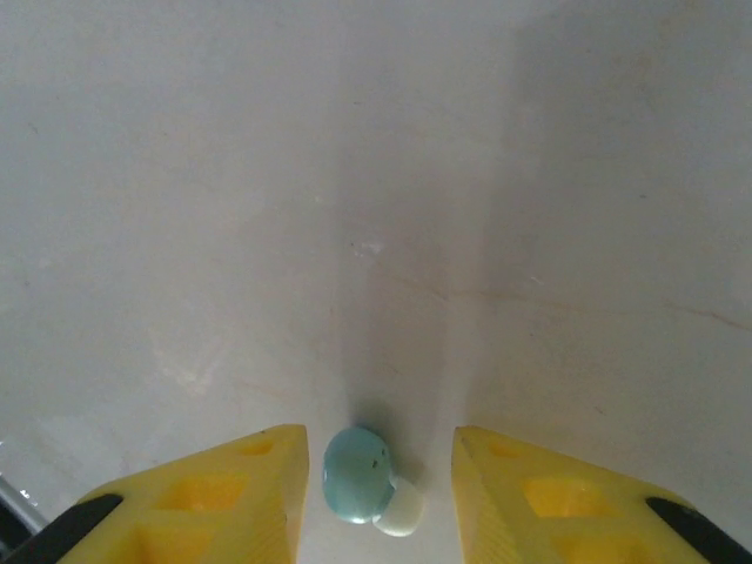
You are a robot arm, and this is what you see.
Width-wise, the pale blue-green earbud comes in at 16 mm.
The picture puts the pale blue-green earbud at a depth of 96 mm.
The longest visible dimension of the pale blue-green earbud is 26 mm.
